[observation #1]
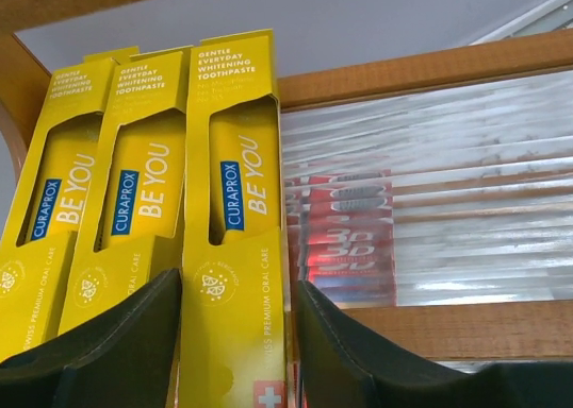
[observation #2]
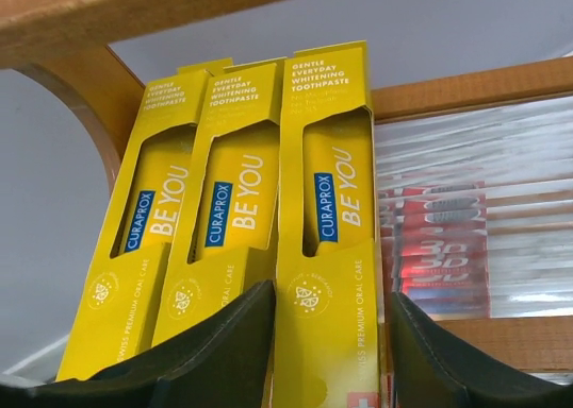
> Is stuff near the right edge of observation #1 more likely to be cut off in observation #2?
Yes
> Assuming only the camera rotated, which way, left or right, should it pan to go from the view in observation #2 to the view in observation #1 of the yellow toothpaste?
Right
